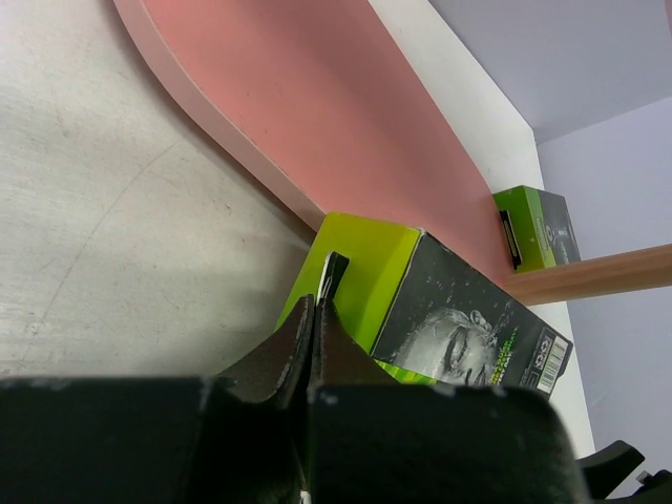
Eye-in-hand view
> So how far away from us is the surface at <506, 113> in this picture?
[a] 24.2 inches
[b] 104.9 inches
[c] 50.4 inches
a
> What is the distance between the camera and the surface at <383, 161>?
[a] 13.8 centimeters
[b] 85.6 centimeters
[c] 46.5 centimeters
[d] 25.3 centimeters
d
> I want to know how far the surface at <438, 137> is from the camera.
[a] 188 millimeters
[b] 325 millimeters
b
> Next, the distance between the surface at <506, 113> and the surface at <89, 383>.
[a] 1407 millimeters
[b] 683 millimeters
b
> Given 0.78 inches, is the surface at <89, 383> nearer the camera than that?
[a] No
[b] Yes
a
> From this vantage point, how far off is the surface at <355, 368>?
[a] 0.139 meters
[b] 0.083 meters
b
